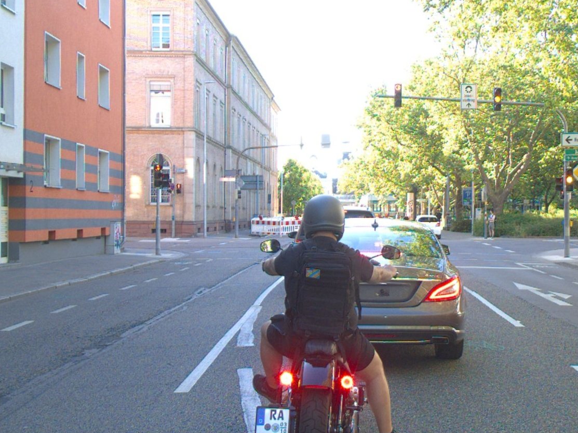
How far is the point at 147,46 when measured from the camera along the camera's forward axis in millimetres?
48987

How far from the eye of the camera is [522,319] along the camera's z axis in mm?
11934

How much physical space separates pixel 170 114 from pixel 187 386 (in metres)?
42.7

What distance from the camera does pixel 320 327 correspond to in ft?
15.6

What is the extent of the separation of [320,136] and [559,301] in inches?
1486

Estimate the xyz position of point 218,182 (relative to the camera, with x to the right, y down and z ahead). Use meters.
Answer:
(-4.75, -2.20, 57.89)

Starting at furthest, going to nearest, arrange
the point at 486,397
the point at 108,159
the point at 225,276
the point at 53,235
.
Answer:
the point at 108,159, the point at 53,235, the point at 225,276, the point at 486,397

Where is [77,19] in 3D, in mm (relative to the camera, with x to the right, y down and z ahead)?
(-6491, -5778, 26482)

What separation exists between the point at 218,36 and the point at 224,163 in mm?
8601

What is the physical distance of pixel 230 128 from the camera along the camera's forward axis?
6123 centimetres

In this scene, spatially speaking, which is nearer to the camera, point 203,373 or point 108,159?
point 203,373

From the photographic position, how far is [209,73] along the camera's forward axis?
5368cm

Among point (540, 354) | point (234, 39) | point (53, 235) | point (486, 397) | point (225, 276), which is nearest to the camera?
point (486, 397)

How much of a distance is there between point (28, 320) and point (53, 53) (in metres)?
14.2

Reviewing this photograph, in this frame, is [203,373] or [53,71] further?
[53,71]

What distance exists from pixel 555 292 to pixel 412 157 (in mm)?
56590

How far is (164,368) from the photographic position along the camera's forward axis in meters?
8.54

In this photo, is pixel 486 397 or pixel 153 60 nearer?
pixel 486 397

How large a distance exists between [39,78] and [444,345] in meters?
17.8

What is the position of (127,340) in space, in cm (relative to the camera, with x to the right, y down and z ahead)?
(-199, 146, 1062)

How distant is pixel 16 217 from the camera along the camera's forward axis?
22.6m

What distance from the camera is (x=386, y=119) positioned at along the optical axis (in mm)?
74259

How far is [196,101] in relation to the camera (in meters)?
49.5
